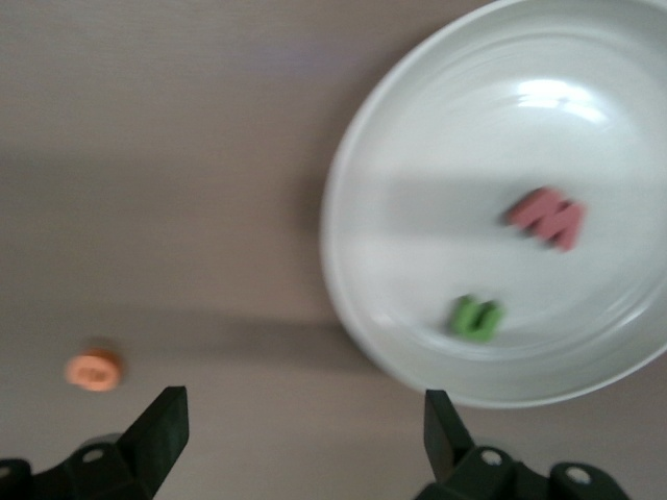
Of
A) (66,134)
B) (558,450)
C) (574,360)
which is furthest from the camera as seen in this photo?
(558,450)

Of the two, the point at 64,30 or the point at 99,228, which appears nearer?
the point at 64,30

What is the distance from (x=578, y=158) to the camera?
19.3 centimetres

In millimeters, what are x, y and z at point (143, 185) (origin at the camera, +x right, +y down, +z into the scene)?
(-98, -33, 203)

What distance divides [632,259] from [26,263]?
12.77 inches

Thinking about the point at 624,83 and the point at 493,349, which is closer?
the point at 624,83

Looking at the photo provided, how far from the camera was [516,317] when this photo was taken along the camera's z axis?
223mm

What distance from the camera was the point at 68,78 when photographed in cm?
18.6

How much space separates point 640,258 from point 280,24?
0.701 ft

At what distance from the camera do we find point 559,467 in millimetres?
100

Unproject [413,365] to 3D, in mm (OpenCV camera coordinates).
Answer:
(42, 62, 218)

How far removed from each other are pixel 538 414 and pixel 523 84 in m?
0.196

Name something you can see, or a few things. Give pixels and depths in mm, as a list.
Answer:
- beige plate [366, 178]: 189 mm

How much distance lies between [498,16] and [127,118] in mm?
171

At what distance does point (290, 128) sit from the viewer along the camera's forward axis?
0.194 meters

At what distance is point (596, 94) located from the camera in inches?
7.16

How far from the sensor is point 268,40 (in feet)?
0.592

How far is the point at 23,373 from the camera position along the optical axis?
0.243 metres
